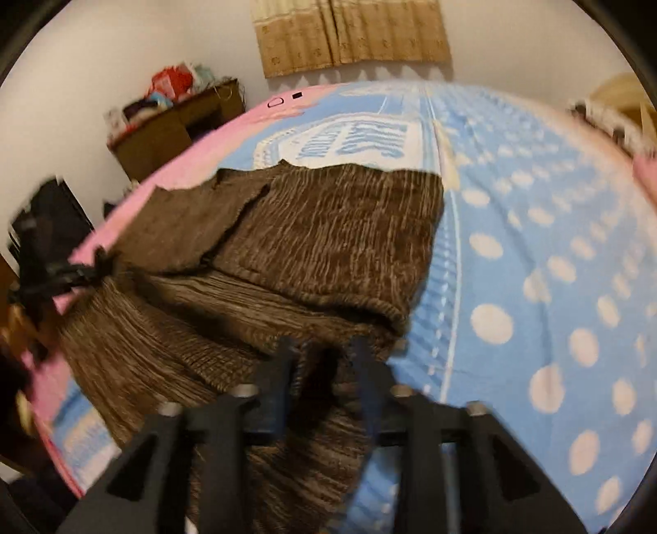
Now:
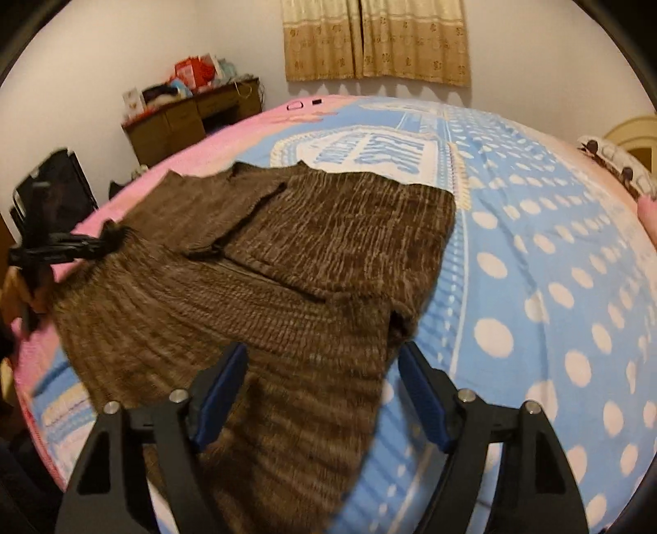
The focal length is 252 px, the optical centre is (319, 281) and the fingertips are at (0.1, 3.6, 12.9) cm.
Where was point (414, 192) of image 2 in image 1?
[398, 178]
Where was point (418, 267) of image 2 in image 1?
[406, 258]
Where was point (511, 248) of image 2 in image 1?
[506, 225]
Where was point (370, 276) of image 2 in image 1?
[357, 274]
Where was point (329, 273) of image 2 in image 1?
[315, 275]
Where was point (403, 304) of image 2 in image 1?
[390, 305]
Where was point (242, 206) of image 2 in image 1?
[227, 215]
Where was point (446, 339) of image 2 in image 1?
[441, 331]
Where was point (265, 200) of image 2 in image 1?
[250, 205]
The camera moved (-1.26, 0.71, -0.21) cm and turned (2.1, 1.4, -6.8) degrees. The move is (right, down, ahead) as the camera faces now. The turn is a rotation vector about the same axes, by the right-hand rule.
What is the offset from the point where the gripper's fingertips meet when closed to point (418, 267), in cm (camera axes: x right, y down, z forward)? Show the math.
Match in image 1: (406, 258)
Lens distortion: too large to triangulate
Depth ≈ 16.2 cm
Right of the camera ≈ 6.7 cm
Down from the camera ≈ -0.9 cm
From the fingertips = (right, down, depth) − fingertips = (6.7, -0.9, 16.2) − (0.1, 3.6, 12.9) = (6.6, -4.5, 3.3) cm
Between the fingers? no
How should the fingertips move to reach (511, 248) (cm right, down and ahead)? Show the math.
Match in image 1: (506, 225)
Lens distortion: too large to triangulate
Depth ≈ 17.9 cm
Right of the camera ≈ 17.5 cm
Down from the camera ≈ -3.0 cm
From the fingertips = (right, down, depth) − fingertips = (17.5, -3.0, 17.9) − (0.1, 3.6, 12.9) = (17.4, -6.6, 5.0) cm
Between the fingers? no
